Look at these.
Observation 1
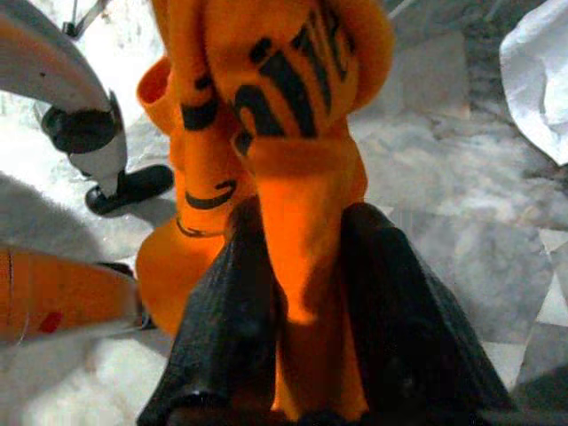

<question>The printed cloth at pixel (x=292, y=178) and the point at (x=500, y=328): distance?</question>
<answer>About 954 millimeters.</answer>
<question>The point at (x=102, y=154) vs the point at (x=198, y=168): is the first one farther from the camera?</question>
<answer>Yep.</answer>
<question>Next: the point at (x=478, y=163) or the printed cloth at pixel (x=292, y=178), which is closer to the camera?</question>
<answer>The printed cloth at pixel (x=292, y=178).</answer>
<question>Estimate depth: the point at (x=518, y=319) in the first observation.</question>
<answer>About 840 millimeters.</answer>
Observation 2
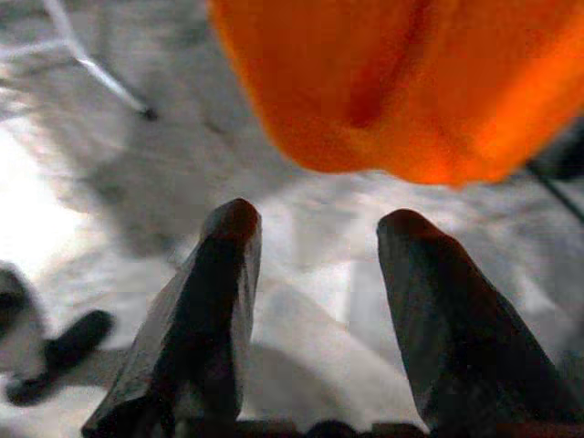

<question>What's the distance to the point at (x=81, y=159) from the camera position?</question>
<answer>About 869 millimeters.</answer>
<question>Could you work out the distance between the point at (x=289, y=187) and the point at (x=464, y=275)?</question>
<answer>About 854 millimeters.</answer>
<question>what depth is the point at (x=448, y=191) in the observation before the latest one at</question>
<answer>About 916 millimeters.</answer>
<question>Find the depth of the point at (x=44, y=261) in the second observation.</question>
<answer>About 749 millimeters.</answer>
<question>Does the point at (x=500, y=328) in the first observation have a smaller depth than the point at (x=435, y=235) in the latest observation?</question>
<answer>Nope.</answer>
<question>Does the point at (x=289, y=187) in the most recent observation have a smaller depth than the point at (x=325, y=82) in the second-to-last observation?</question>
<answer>Nope.</answer>
